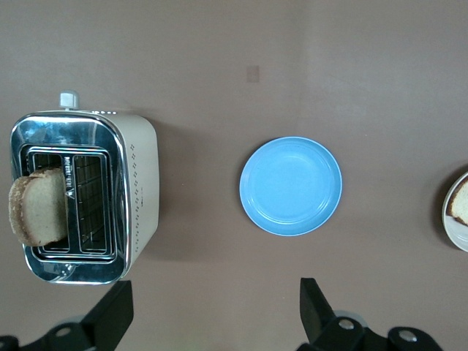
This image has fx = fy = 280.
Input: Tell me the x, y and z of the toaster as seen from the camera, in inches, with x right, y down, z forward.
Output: -6.8, -1.4, 14.5
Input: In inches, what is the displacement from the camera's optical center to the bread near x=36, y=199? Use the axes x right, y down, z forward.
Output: -10.0, 1.0, 14.0
